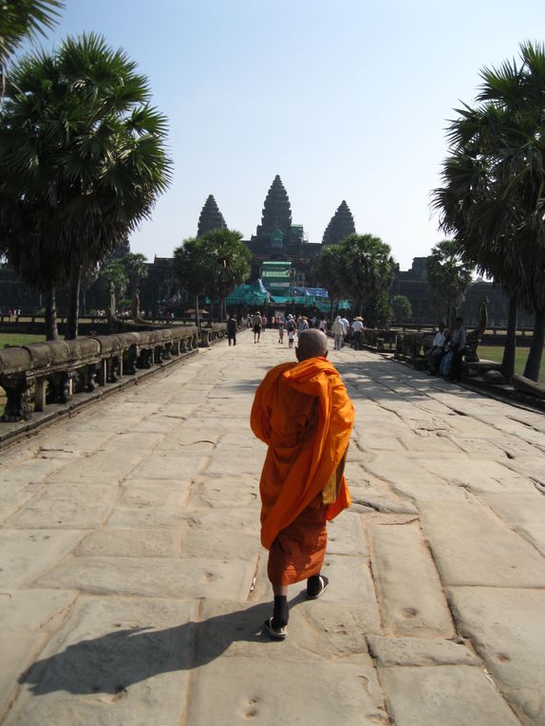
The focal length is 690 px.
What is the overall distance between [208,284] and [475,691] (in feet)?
150

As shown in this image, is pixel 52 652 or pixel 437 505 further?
pixel 437 505

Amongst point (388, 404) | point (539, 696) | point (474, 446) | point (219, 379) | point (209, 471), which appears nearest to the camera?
point (539, 696)

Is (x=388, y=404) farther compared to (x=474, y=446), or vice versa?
(x=388, y=404)

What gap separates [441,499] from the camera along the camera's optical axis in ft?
15.3

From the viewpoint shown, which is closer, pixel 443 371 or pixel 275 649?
pixel 275 649

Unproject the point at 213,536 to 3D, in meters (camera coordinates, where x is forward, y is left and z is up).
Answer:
(3.81, 0.33, -0.96)

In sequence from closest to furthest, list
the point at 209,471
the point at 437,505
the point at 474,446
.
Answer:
1. the point at 437,505
2. the point at 209,471
3. the point at 474,446

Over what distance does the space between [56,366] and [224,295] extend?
41.7 meters

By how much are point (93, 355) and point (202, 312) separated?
62945 millimetres

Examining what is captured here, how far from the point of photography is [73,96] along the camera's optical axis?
11.3m

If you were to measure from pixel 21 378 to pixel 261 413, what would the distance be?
13.3ft

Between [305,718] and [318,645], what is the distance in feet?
1.61

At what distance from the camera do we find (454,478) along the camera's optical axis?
5.25 meters

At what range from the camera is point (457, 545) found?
3768 mm

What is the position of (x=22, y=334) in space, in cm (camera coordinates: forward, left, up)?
(4025, 1454, 165)

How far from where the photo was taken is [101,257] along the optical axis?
39.1ft

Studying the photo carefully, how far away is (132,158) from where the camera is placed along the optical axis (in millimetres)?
11328

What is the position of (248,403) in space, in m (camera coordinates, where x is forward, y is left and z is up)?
(9.36, 0.33, -0.55)

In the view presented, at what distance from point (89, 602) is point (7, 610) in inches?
12.8

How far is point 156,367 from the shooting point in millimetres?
13352

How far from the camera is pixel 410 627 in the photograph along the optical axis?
2762mm

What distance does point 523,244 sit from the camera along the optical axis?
1269 centimetres
